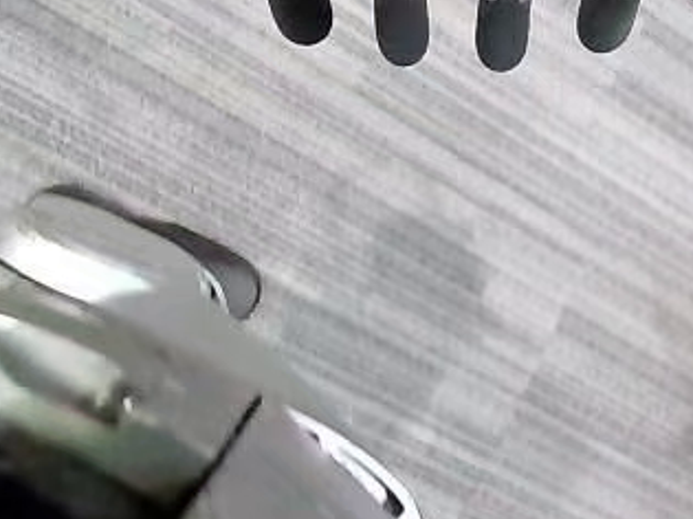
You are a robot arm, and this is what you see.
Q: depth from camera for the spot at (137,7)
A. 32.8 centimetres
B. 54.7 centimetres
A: B.
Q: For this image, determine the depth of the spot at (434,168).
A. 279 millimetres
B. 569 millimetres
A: B.
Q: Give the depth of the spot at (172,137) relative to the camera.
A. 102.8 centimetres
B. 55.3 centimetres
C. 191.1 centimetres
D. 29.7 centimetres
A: B.
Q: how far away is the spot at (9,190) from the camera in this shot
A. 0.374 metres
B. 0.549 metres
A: B.
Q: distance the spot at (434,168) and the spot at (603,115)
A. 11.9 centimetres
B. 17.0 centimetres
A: B.
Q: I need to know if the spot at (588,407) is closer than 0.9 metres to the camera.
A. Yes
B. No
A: A.
